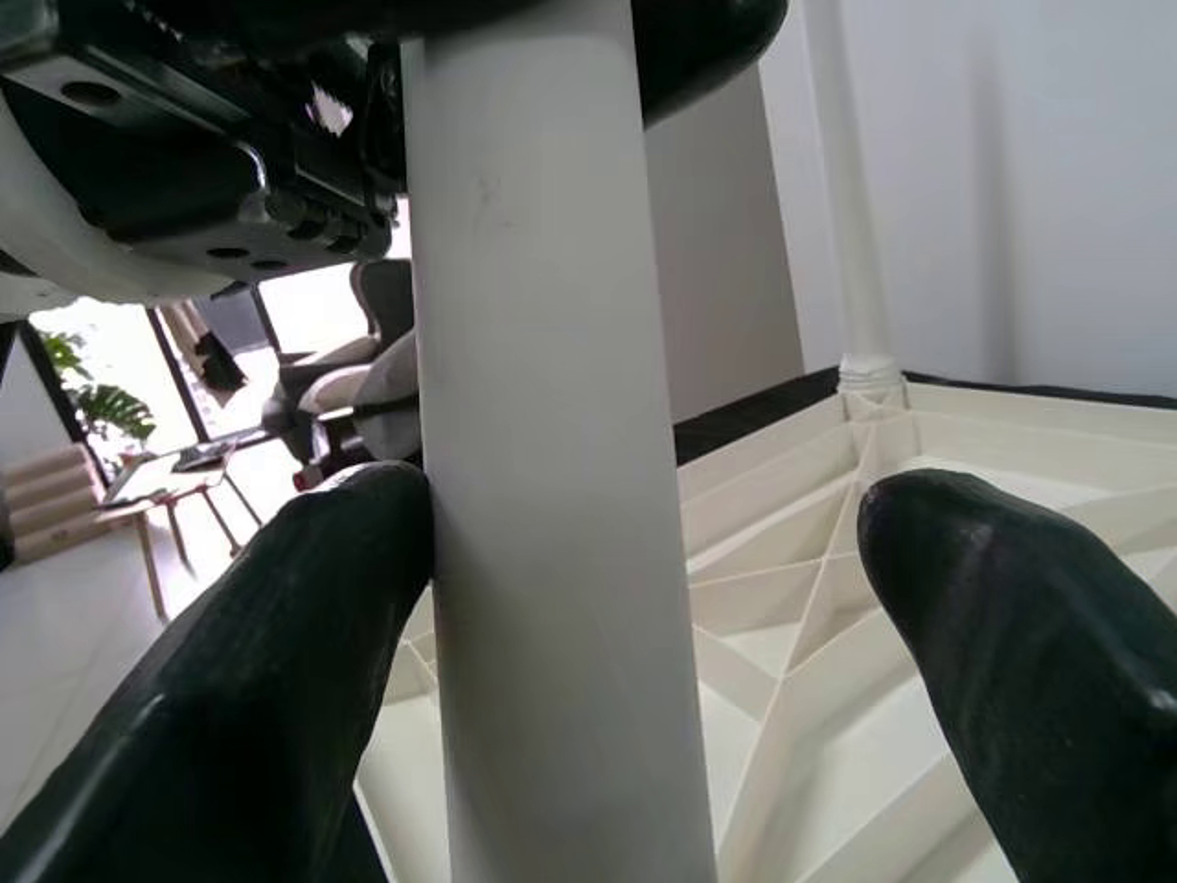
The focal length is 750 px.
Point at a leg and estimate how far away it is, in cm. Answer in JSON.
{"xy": [554, 462], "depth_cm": 8.7}
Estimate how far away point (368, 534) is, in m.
0.080
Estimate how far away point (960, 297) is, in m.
0.630
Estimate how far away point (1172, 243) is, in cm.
47.2
